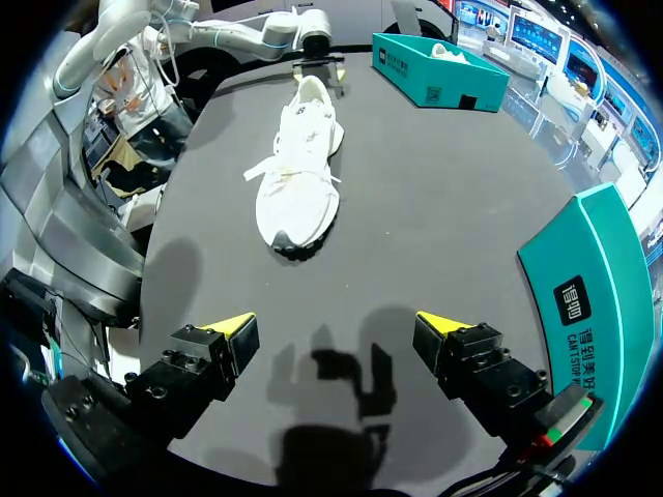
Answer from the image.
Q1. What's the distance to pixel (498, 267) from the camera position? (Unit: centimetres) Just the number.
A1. 24.2

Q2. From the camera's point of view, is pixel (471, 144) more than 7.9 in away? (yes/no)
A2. yes

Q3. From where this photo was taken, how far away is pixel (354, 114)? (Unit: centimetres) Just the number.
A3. 43.2

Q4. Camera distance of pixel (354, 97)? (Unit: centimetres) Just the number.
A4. 47.5

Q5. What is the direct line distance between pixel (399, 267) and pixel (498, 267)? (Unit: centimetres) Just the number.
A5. 15.1

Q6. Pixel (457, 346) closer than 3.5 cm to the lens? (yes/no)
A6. no

